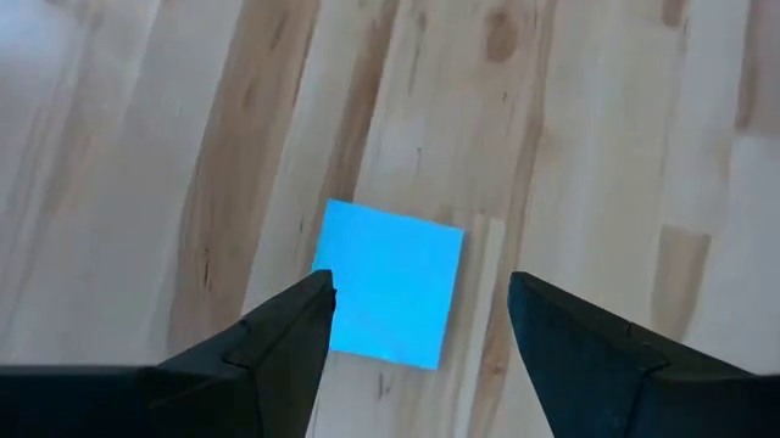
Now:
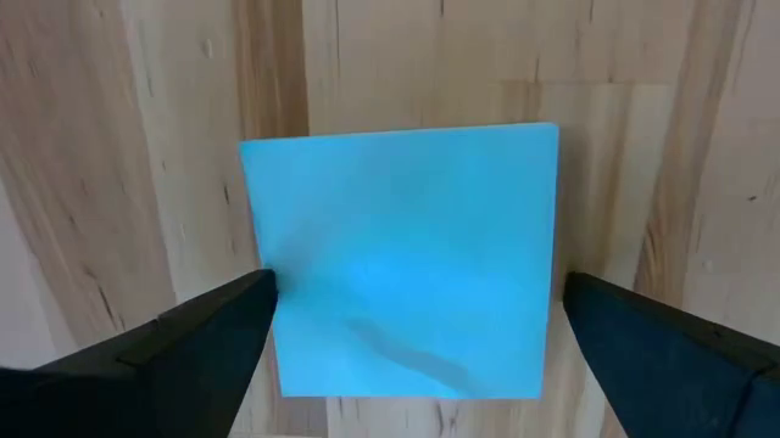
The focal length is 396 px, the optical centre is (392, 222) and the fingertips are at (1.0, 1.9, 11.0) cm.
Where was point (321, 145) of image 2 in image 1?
[363, 214]
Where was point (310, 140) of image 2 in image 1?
[355, 207]
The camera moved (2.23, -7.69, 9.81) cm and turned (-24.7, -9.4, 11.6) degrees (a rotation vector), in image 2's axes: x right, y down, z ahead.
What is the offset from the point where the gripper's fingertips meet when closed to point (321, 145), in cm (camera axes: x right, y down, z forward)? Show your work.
In image 1: (363, 214)
Lens distortion: small
With the camera's turn undone = (363, 214) rotated by (24.7, 9.4, -11.6) degrees = (409, 31)
Parallax in y = 31 - 145 = -114 px
Pixels from centre = 31 - 222 = -191 px
Depth = (focal length · move down - pixels from centre · move ahead) / parallax = (396 · (-7.69) - (-191) · 9.81) / (-114) = (-3045.24 - (-1873.71)) / (-114) = -1171.53 / (-114) = 10.3 cm
Right of the camera = (x - centre x) · depth / focal length = (321 - 392) · 10.3 / 396 = -1.8 cm
Down from the camera = (y - centre y) · depth / focal length = (145 - 222) · 10.3 / 396 = -2.0 cm
Offset = (right, down, depth) - fingertips = (-1.8, -2.0, 10.3) - (1.0, 1.9, 11.0) = (-2.8, -3.9, -0.7) cm
Between the fingers? no
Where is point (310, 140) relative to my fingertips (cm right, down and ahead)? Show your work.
In image 1: (355, 207)
Lens distortion: small
With the camera's turn undone = (355, 207) rotated by (24.7, 9.4, -11.6) degrees = (399, 25)
Parallax in y = 25 - 140 = -115 px
Pixels from centre = 25 - 222 = -197 px
Depth = (focal length · move down - pixels from centre · move ahead) / parallax = (396 · (-7.69) - (-197) · 9.81) / (-115) = (-3045.24 - (-1932.57)) / (-115) = -1112.67 / (-115) = 9.7 cm
Right of the camera = (x - centre x) · depth / focal length = (310 - 392) · 9.7 / 396 = -2.0 cm
Down from the camera = (y - centre y) · depth / focal length = (140 - 222) · 9.7 / 396 = -2.0 cm
Offset = (right, down, depth) - fingertips = (-2.0, -2.0, 9.7) - (1.0, 1.9, 11.0) = (-3.0, -3.9, -1.3) cm
Between the fingers? no
